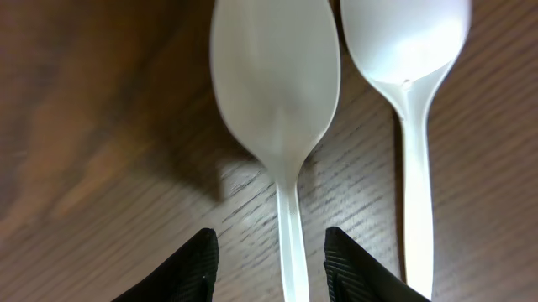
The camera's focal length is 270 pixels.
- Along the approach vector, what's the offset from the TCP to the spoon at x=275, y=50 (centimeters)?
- 2.0 centimeters
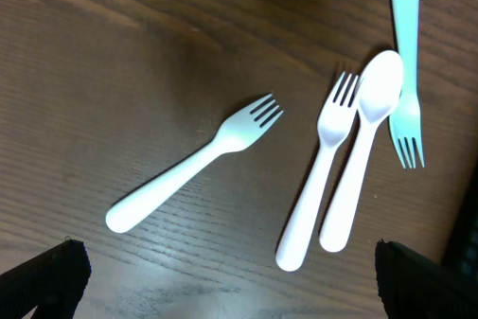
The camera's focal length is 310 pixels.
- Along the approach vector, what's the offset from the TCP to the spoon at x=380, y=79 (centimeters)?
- 16.0 centimeters
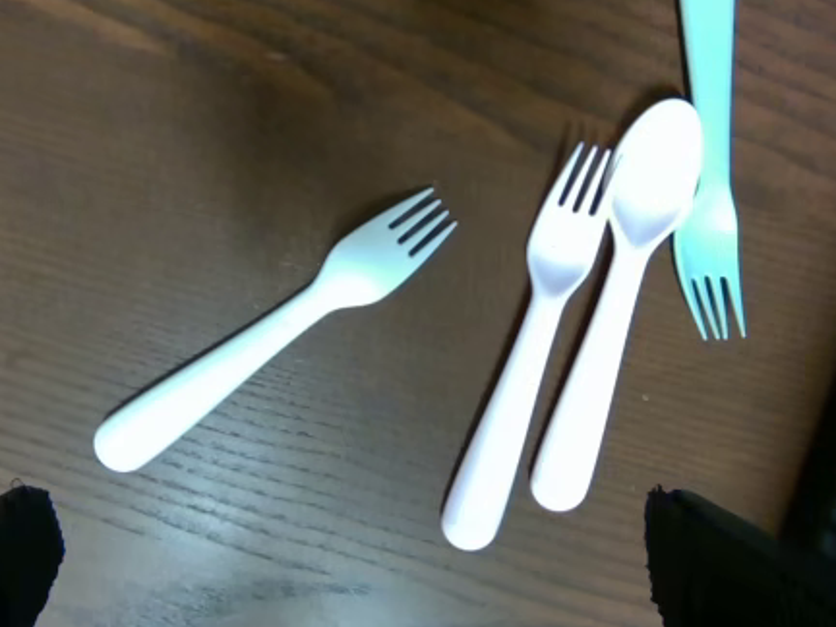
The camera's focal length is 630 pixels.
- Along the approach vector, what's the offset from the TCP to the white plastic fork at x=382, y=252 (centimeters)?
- 14.3 centimeters
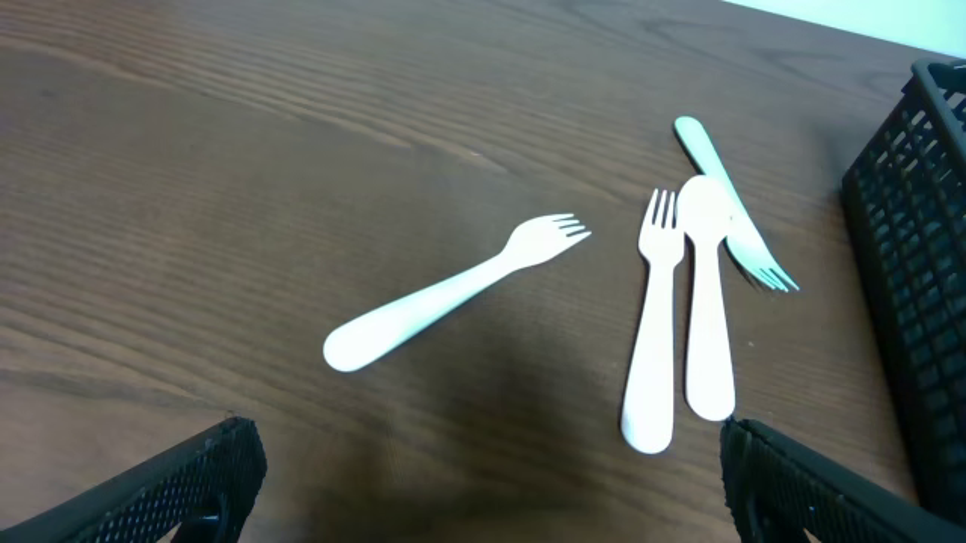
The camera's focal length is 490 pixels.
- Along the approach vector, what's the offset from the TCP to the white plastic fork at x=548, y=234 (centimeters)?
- 18.0 centimeters
